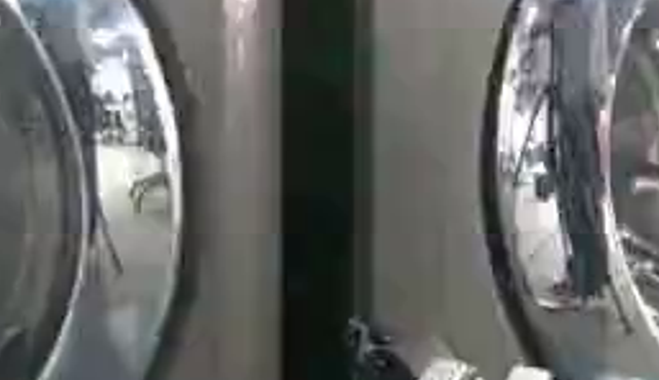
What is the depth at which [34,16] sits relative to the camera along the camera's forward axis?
515 mm

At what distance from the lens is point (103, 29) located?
52.1 cm

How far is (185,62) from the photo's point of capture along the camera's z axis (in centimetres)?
54.4

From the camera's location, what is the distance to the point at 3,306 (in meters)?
0.565

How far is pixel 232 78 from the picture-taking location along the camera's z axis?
0.553m

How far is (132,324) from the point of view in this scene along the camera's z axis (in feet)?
1.811

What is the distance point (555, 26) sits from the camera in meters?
0.613

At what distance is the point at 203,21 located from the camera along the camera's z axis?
21.38 inches
